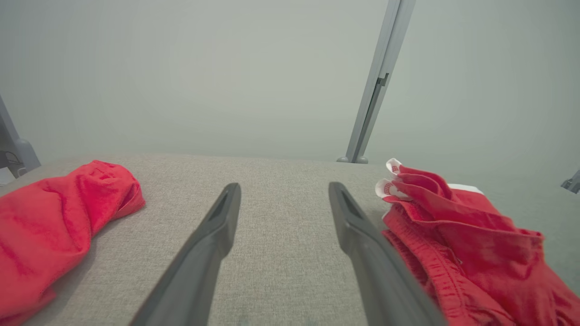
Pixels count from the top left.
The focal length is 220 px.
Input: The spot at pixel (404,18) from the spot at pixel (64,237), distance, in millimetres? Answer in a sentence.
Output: A string stretched from the spot at pixel (404,18) to the spot at pixel (64,237) would measure 754 millimetres.
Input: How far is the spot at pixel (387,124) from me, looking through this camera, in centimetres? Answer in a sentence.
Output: From the lens, the spot at pixel (387,124) is about 70 centimetres away.
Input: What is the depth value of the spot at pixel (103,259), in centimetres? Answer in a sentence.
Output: The camera is separated from the spot at pixel (103,259) by 19 centimetres.
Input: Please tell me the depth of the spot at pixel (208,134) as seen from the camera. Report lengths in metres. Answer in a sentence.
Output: In camera coordinates, the spot at pixel (208,134) has a depth of 0.65 metres.
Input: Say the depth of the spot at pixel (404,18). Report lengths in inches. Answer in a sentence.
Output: The spot at pixel (404,18) sits 22 inches from the camera.
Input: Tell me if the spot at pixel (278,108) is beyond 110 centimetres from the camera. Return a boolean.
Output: False
